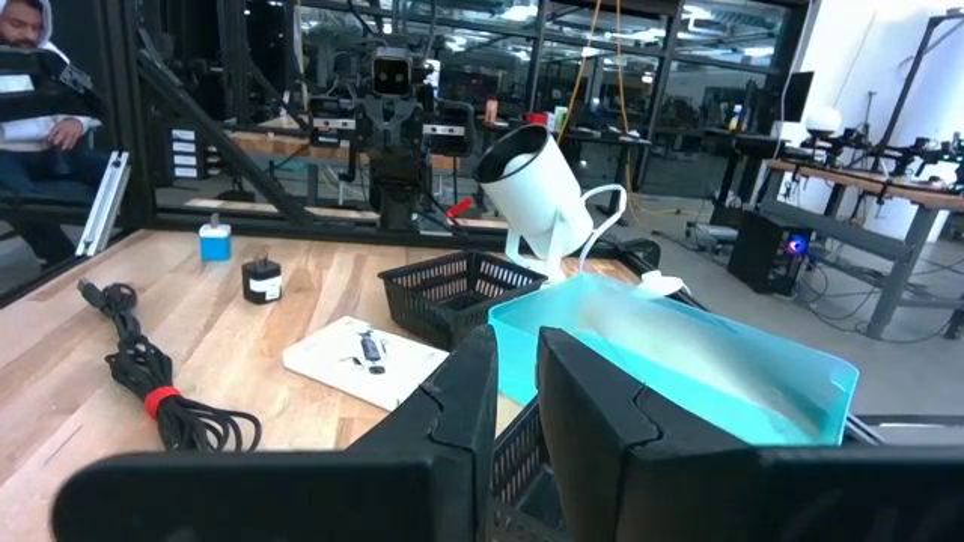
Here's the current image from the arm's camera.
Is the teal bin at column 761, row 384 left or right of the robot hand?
I'd say right.
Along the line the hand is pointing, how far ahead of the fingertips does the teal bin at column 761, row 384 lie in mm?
Roughly 289 millimeters ahead of the tips.
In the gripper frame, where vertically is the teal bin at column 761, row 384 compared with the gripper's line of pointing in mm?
Estimate: 203 millimeters down.
